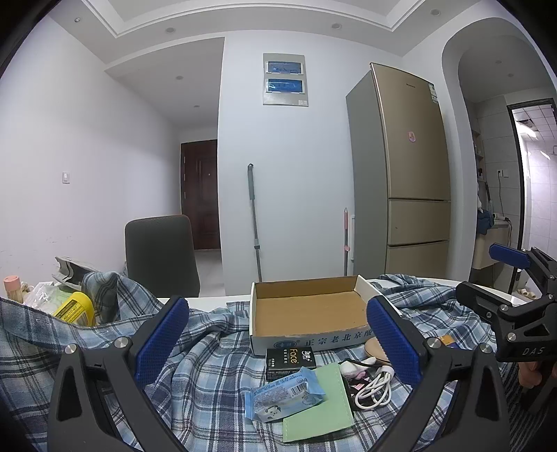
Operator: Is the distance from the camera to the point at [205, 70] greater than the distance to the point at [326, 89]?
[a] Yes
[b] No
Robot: a
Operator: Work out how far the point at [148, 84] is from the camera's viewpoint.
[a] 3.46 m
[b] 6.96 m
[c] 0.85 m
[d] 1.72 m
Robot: d
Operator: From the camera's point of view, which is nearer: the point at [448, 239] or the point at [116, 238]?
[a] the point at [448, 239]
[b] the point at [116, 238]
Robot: a
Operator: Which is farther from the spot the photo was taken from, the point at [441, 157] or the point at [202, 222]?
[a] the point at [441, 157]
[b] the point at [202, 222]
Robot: b
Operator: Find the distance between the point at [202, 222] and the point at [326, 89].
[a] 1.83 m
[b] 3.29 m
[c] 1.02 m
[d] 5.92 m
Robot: b
